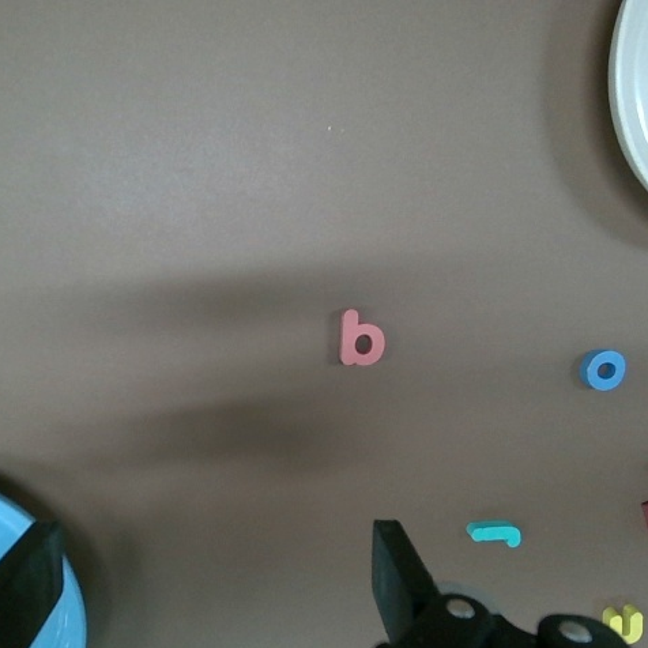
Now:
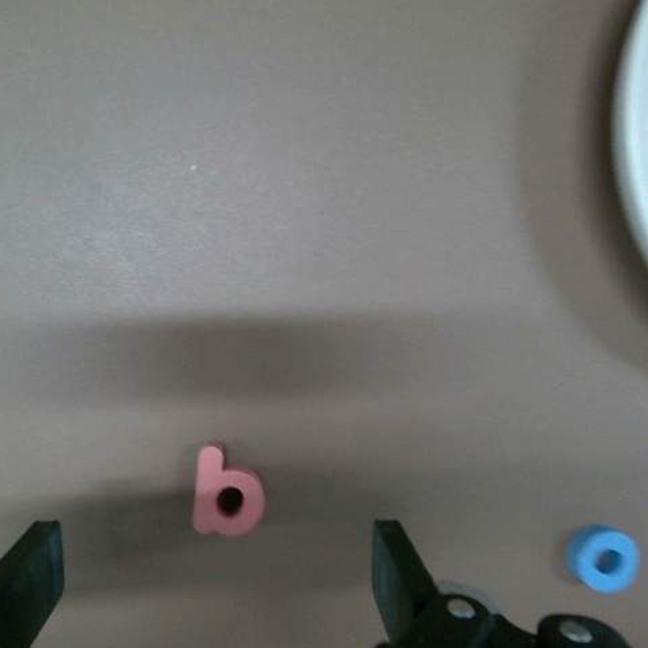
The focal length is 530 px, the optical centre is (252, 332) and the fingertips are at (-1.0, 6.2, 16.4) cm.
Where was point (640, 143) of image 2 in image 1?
[626, 81]
